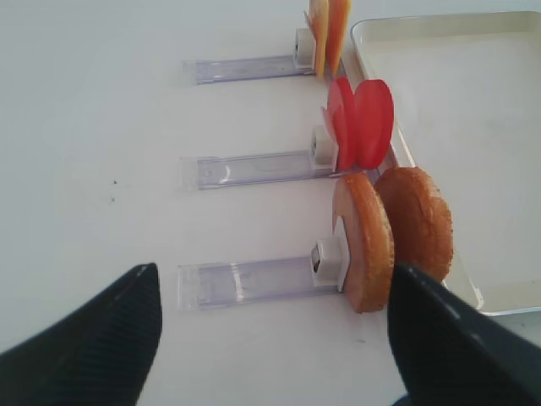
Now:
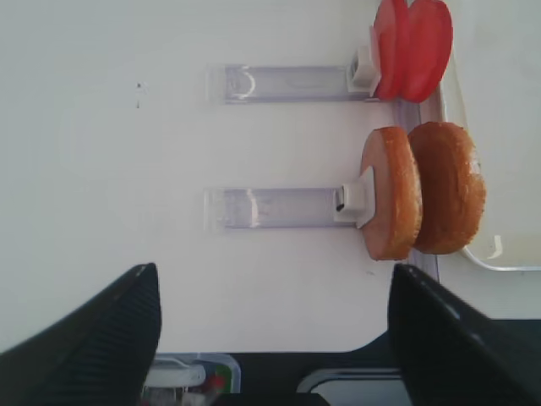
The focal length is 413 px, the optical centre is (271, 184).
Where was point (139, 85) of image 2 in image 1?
[114, 182]
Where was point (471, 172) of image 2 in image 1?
[431, 195]
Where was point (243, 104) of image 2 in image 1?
[216, 189]
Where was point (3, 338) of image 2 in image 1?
out of view
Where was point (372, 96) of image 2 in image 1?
[335, 170]
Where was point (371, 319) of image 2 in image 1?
[371, 393]
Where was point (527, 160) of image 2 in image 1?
[493, 214]
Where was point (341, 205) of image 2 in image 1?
[318, 261]
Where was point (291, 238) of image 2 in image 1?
[272, 311]
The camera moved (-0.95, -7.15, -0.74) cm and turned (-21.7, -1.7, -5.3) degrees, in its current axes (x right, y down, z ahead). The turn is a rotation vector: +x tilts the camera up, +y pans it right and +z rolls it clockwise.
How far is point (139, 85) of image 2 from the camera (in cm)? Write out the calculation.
Match in image 1: (114, 182)
Lens distortion: small
With the camera's turn undone = (114, 182) rotated by (21.7, 1.7, 5.3) degrees = (124, 3)
Disparity in y = 3 − 85 = -82 px
Pixels from centre = 3 − 184 = -181 px
Depth = (focal length × move down − pixels from centre × move ahead) / disparity = (413 × (-7.15) − (-181) × (-0.74)) / (-82) = (-2952.95 − 133.94) / (-82) = -3086.89 / (-82) = 37.6 cm
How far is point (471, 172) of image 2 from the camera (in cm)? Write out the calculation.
Match in image 1: (431, 195)
Lens distortion: small
With the camera's turn undone = (431, 195) rotated by (21.7, 1.7, 5.3) degrees = (461, 49)
Disparity in y = 49 − 172 = -123 px
Pixels from centre = 49 − 184 = -135 px
Depth = (focal length × move down − pixels from centre × move ahead) / disparity = (413 × (-7.15) − (-135) × (-0.74)) / (-123) = (-2952.95 − 99.9) / (-123) = -3052.85 / (-123) = 24.8 cm
